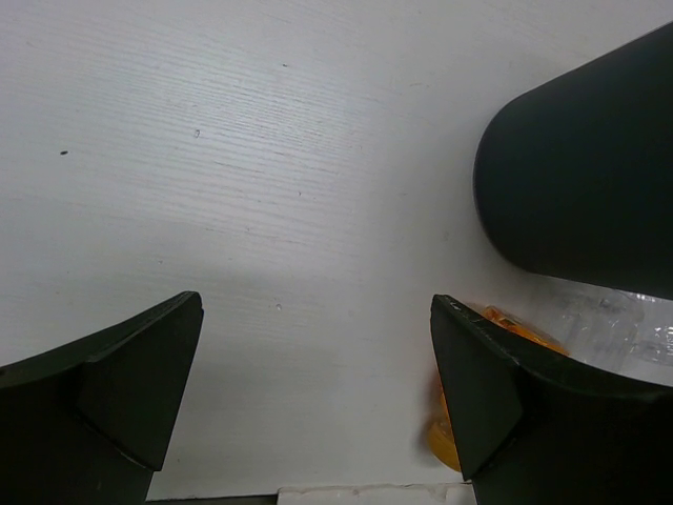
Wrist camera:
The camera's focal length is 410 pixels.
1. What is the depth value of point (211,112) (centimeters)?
About 26.0 centimeters from the camera.
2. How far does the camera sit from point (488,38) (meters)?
Its depth is about 0.326 meters.
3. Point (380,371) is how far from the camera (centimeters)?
31.0 centimeters, roughly.
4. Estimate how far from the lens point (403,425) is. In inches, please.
Its depth is about 12.6 inches.
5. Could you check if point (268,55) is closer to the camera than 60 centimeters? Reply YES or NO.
YES
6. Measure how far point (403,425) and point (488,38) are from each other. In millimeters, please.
approx 313 millimeters
